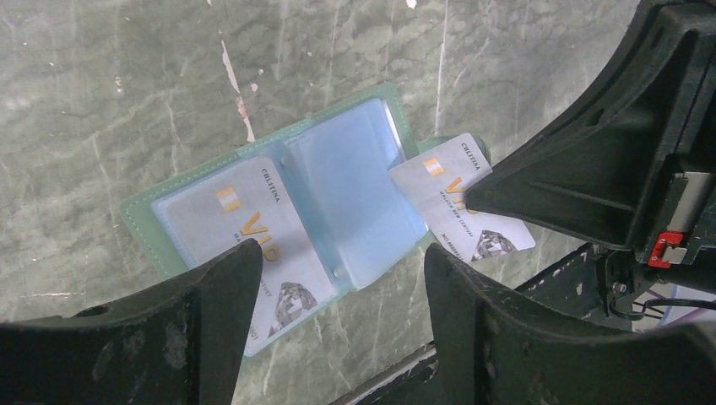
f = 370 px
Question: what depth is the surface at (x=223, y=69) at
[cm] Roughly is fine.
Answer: 18

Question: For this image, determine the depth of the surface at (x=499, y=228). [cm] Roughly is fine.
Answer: 22

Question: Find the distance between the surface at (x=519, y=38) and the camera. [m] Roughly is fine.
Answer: 0.27

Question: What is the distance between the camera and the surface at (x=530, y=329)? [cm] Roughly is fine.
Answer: 6

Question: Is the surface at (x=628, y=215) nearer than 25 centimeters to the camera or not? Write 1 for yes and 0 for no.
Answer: 1

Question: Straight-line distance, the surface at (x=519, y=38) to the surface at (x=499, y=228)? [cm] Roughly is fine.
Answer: 15

